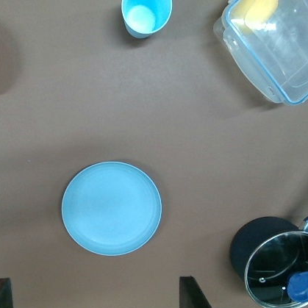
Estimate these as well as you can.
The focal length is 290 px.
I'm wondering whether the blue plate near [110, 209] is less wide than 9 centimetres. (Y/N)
N
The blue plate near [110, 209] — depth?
Its depth is about 59.1 centimetres.
